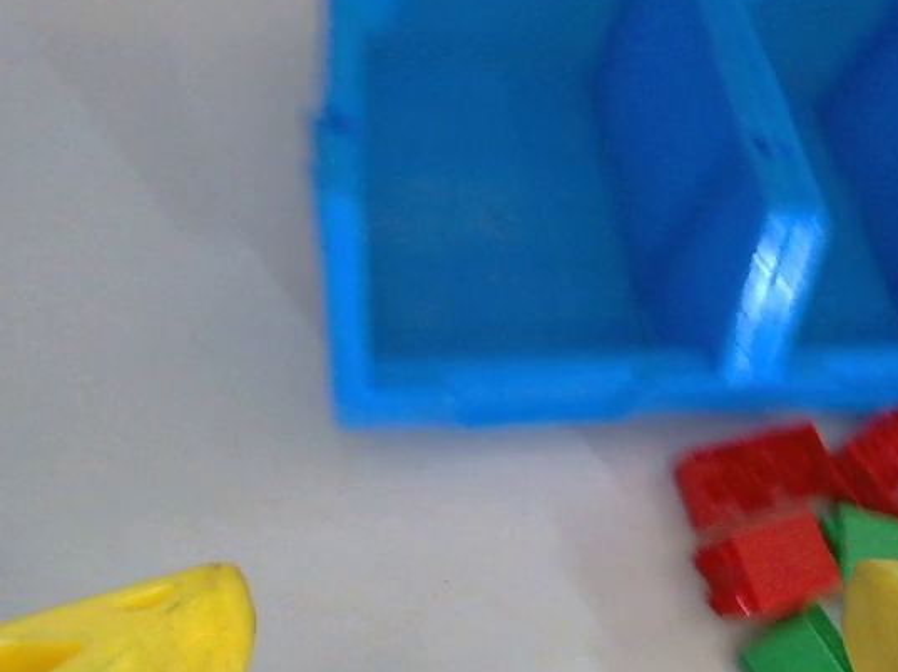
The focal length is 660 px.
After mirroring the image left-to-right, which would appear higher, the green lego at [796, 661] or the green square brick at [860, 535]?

The green square brick

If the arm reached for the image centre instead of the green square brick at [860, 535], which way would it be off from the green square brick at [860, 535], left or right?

Left

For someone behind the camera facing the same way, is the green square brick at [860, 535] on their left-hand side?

No

